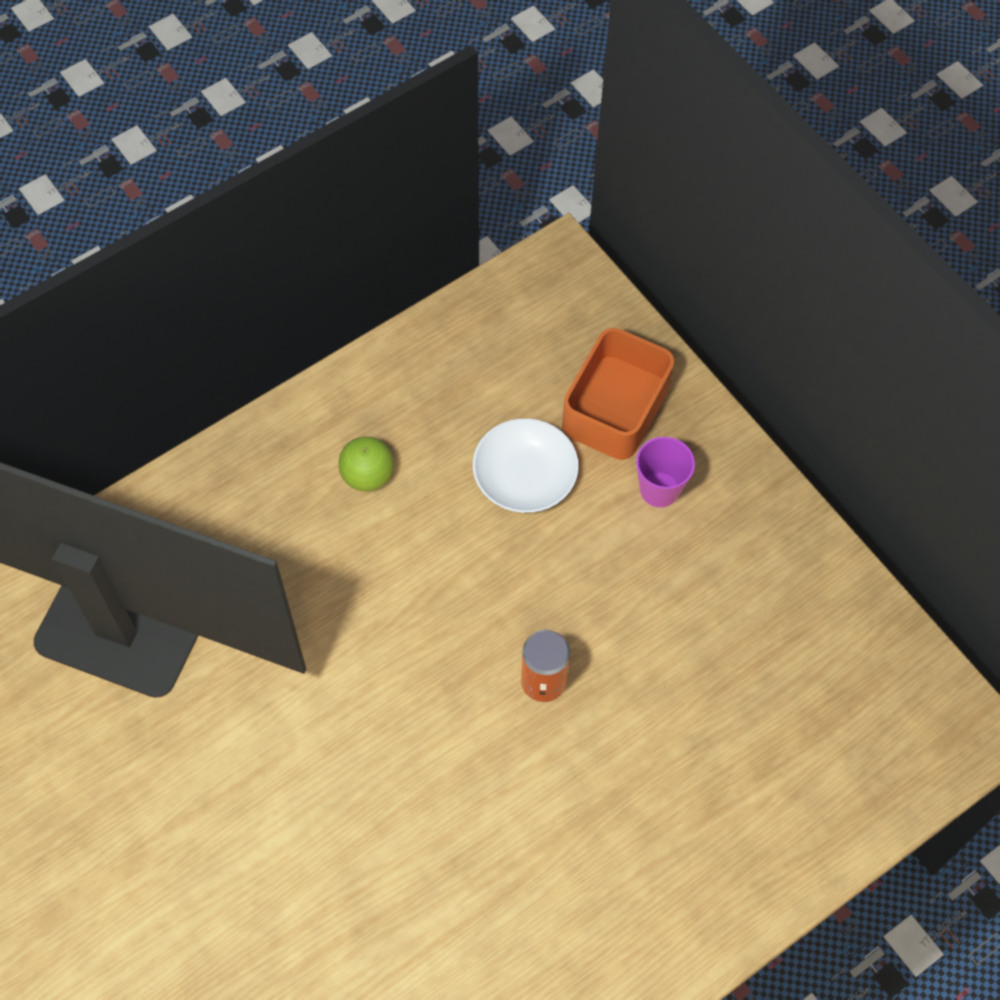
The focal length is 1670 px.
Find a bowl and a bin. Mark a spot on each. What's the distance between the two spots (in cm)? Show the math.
Bowl: at (525, 465), depth ~ 254.5 cm
Bin: at (617, 393), depth ~ 260.3 cm
Difference across the image ~ 18.3 cm
Depth difference = 260.3 - 254.5 = 5.8 cm
Distance = sqrt(difference across the image**2 + depth difference**2) = sqrt(18.3**2 + 5.8**2) = 19.2 cm
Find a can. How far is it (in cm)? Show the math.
Location: (545, 665)
Edges: (521, 666), (568, 666)
Span in pixels = 568 - 521 = 47 px
True span ~ 6.4 cm
Distance from the camera = focal length * true span / span in pixels = 1670 * 6.4 / 47 = 227.4 cm
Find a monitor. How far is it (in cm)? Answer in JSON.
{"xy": [138, 587], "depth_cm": 223.0}
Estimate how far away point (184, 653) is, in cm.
240.1
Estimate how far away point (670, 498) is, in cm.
248.3
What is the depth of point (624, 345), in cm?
258.7
